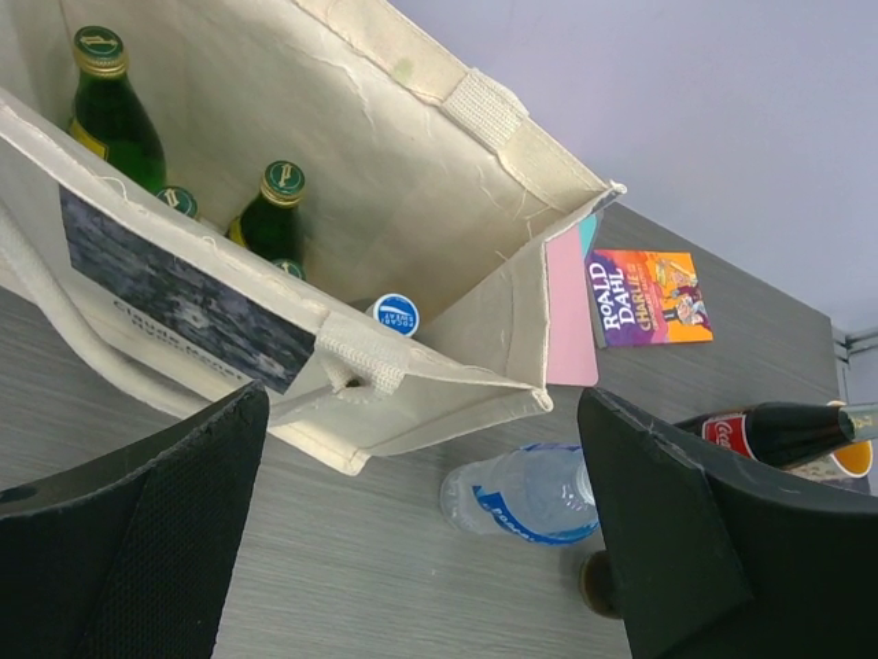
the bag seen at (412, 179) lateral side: Left.
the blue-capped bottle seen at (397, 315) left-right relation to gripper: Left.
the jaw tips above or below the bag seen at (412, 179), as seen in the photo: Below.
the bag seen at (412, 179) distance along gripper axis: 8 inches.
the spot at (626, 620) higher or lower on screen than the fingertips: Lower.
